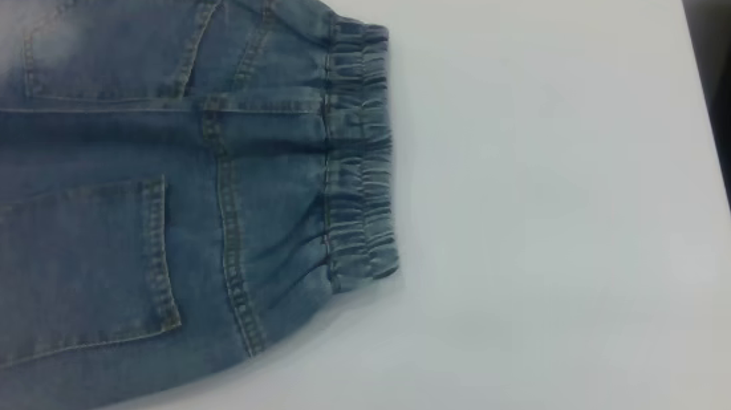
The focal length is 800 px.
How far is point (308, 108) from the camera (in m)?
0.534
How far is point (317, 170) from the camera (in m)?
0.509
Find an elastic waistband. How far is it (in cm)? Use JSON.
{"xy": [360, 232], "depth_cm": 48.0}
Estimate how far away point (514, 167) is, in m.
0.510
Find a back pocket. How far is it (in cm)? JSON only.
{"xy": [80, 280], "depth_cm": 47.1}
